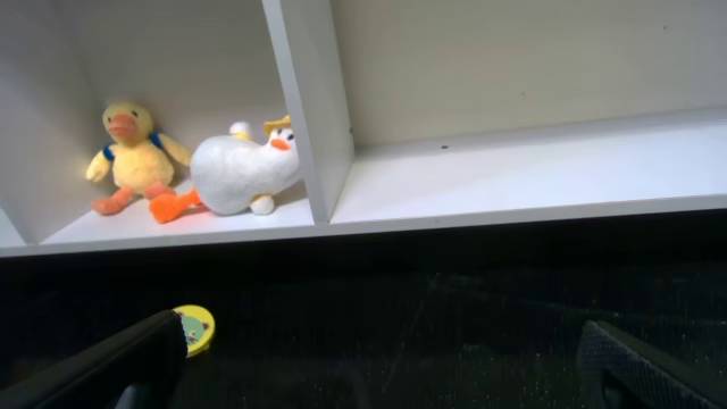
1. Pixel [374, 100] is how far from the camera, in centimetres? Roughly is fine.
Approx. 47 cm.
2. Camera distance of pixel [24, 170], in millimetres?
Approx. 370 mm.
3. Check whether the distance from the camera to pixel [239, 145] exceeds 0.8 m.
No.
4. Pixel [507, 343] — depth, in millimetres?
Approx. 293 mm.
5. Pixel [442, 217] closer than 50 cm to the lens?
Yes.
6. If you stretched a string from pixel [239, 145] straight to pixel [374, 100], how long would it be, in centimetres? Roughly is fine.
Approx. 20 cm.
